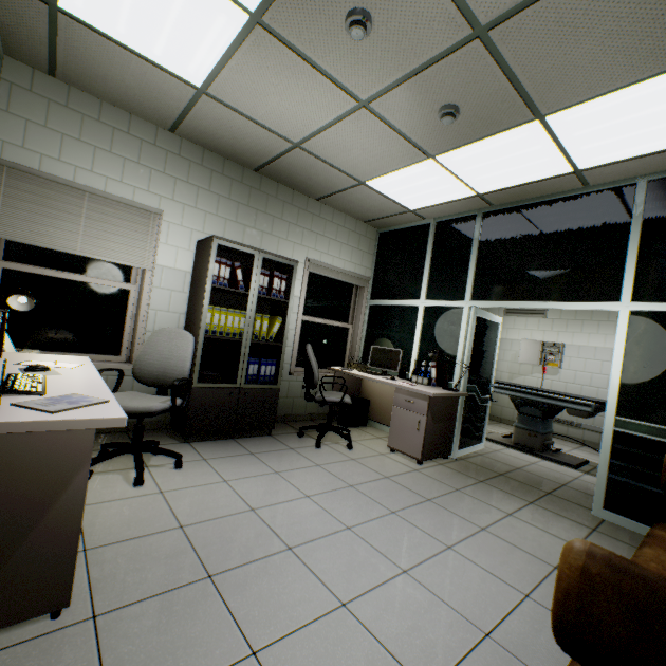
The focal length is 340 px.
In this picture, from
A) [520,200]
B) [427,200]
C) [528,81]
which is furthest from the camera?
[427,200]

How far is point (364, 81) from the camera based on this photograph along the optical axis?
2588 mm

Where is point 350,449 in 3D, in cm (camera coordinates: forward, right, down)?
(411, 21, 142)

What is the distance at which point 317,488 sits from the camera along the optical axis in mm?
2950

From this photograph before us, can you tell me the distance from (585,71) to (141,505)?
415 centimetres

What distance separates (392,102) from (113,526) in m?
3.63

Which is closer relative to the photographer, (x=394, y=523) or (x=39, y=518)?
(x=39, y=518)

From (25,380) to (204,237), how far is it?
8.89 feet

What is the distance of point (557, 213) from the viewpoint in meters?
3.81

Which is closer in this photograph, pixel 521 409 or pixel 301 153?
pixel 301 153

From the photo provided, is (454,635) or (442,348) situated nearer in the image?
(454,635)

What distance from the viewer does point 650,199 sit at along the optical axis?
3220 millimetres

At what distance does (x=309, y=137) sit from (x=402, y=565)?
3.74 m

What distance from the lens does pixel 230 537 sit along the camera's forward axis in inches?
83.1

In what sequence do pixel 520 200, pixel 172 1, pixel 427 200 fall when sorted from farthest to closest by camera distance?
pixel 427 200 > pixel 520 200 > pixel 172 1

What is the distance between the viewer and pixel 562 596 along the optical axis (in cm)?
72

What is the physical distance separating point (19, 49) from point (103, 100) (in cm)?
64

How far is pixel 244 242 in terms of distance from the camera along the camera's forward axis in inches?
172

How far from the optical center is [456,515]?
2830 mm

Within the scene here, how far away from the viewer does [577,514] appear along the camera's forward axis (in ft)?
10.5

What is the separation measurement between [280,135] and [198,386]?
274 cm

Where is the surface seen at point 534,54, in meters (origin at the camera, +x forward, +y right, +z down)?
(2.16, 1.28, -1.77)

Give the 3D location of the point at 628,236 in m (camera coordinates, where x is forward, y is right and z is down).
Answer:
(3.31, 2.88, -0.94)
